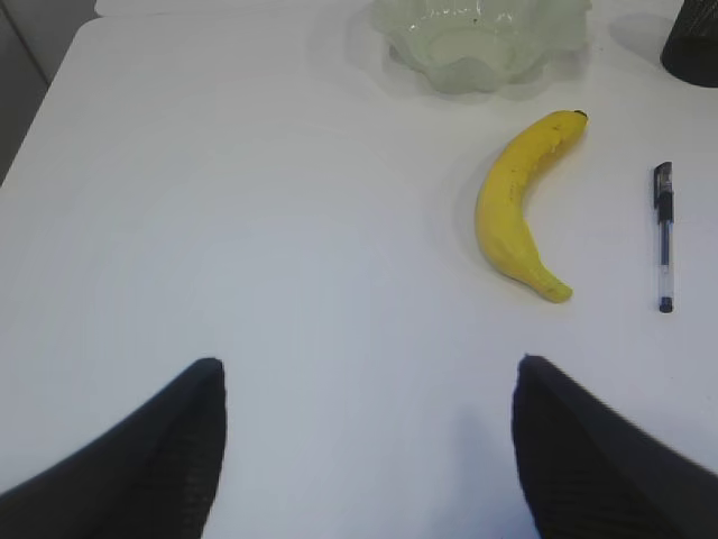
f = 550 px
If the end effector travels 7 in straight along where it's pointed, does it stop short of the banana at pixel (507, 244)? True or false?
true

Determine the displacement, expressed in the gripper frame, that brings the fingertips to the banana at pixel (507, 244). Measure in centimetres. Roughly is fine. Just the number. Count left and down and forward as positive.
-10, 6, 27

